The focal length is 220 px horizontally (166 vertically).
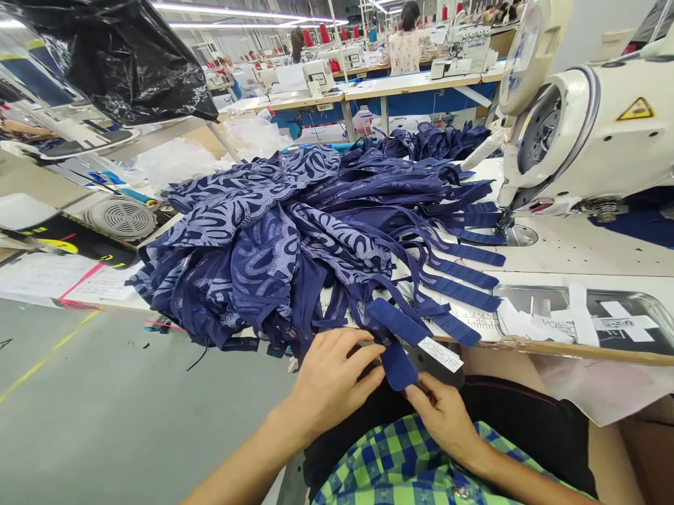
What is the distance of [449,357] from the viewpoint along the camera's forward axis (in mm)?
227

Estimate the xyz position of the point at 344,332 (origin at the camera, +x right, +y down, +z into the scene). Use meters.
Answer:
(0.010, 0.117, 0.245)

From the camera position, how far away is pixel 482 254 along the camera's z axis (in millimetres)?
309

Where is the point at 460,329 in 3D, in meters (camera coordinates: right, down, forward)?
(0.146, 0.119, 0.247)

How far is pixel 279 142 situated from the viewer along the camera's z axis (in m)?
0.683

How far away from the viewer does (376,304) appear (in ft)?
0.917

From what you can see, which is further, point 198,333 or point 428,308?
point 198,333

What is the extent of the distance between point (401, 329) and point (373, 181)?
0.283m

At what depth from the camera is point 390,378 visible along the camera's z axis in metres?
0.218

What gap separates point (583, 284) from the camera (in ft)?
0.788

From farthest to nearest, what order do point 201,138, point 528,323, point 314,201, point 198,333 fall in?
1. point 201,138
2. point 314,201
3. point 198,333
4. point 528,323

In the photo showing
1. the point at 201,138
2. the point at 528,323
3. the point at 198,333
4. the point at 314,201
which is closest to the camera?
the point at 528,323

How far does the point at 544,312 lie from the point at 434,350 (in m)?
0.143

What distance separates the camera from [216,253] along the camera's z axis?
13.04 inches

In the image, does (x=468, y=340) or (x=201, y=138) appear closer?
(x=468, y=340)

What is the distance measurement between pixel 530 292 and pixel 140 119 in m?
0.645

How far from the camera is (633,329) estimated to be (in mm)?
206

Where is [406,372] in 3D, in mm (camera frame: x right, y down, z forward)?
(70, 158, 215)

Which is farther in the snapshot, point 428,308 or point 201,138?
point 201,138

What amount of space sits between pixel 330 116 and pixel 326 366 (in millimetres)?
1925

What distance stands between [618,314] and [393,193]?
0.334 meters

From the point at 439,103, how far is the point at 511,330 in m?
1.857

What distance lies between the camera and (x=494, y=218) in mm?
346
